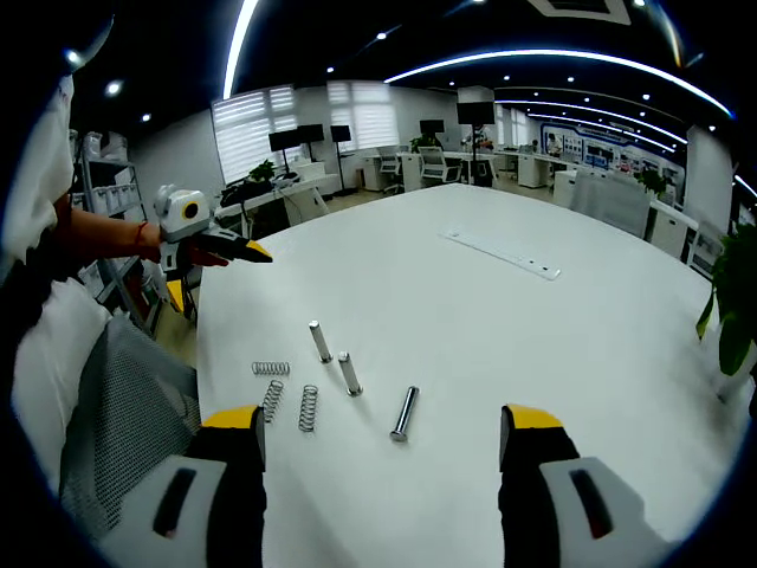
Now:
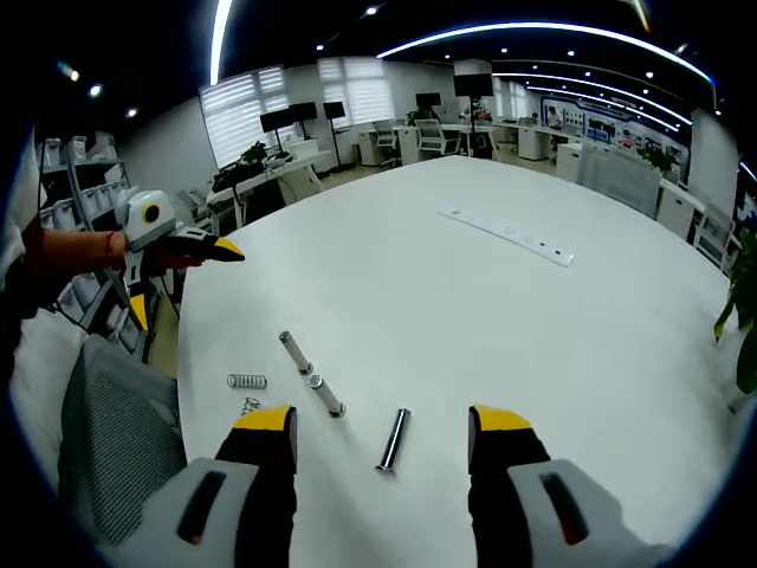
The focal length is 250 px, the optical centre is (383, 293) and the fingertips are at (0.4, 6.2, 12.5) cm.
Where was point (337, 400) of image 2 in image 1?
[357, 381]
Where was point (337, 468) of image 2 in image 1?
[356, 435]
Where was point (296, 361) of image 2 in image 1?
[320, 350]
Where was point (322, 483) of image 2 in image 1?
[343, 448]
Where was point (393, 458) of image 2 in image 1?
[404, 426]
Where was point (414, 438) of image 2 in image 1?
[423, 410]
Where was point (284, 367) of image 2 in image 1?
[305, 356]
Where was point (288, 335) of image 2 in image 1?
[316, 323]
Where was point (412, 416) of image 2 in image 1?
[420, 393]
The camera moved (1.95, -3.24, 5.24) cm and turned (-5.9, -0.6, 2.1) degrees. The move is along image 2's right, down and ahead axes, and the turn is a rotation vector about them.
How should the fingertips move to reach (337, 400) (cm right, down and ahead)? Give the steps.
In image 1: (357, 381)
Lens distortion: too large to triangulate
Depth by eye: about 20.4 cm
Right of the camera: about -4.0 cm
Down from the camera: about 9.5 cm
Offset = (right, down, depth) - fingertips = (-4.0, 9.5, 20.4) - (0.4, 6.2, 12.5) = (-4.4, 3.3, 7.9) cm
Between the fingers? no
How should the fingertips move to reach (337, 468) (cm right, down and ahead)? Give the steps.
In image 1: (356, 435)
Lens distortion: too large to triangulate
Depth by eye: about 17.0 cm
Right of the camera: about -3.8 cm
Down from the camera: about 14.7 cm
Offset = (right, down, depth) - fingertips = (-3.8, 14.7, 17.0) - (0.4, 6.2, 12.5) = (-4.2, 8.5, 4.5) cm
Between the fingers? no
